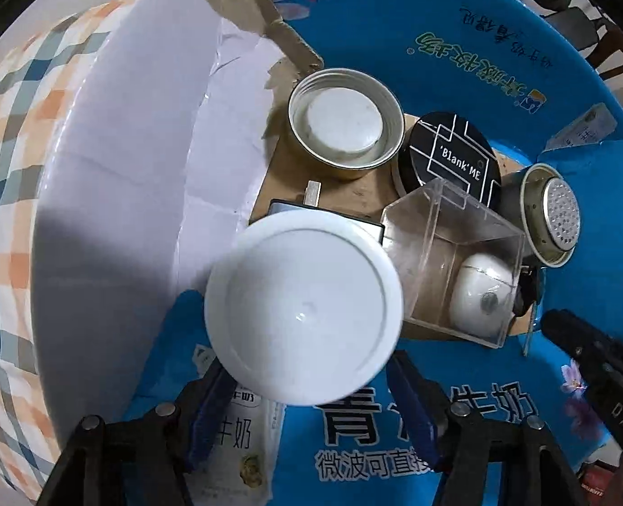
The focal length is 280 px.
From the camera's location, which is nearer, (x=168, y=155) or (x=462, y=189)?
(x=168, y=155)

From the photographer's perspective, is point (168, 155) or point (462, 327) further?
point (462, 327)

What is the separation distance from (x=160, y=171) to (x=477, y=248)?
18.3 centimetres

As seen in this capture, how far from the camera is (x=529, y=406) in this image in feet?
0.342

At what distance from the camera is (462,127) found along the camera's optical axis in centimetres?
14.7

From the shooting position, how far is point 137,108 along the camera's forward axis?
0.071 metres

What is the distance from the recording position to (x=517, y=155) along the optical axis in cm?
17.5

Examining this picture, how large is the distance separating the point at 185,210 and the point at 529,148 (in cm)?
25.5

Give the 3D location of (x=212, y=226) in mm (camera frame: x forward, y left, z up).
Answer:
(133, 49, 14)

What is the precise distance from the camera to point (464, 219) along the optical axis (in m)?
0.145

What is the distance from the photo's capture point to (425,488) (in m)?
0.072

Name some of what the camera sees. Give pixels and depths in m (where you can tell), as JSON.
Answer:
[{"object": "clear plastic box", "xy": [448, 263]}, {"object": "open blue cardboard box", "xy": [400, 36]}, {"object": "round white jar", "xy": [304, 305], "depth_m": 0.086}]

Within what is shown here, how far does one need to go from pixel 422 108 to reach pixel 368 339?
16.3cm

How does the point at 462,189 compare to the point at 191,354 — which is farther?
the point at 462,189

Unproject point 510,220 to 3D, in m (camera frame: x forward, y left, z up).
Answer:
(0.137, -0.122, 0.023)

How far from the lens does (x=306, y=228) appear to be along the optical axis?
0.087 metres

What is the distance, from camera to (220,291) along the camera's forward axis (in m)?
0.082

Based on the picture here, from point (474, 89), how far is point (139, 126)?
18.9 cm
